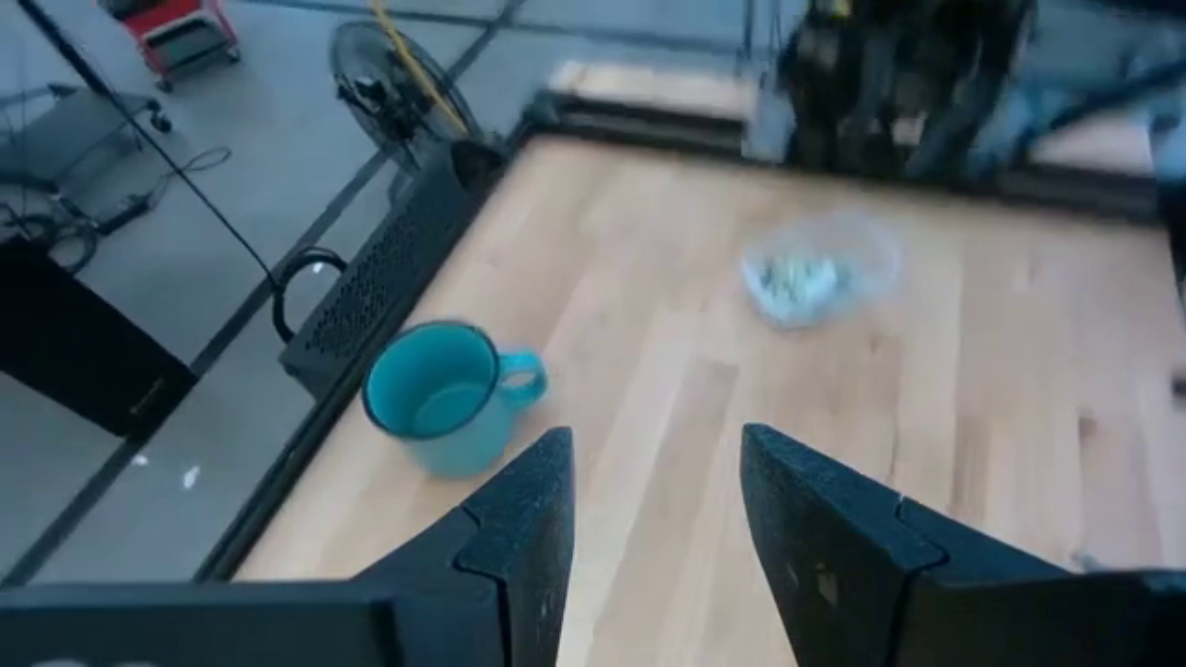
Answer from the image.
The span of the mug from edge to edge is 12.9cm.
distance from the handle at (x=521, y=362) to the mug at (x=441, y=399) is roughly 9.1cm
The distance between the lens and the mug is 54.0cm.
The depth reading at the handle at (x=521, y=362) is 50.5cm.
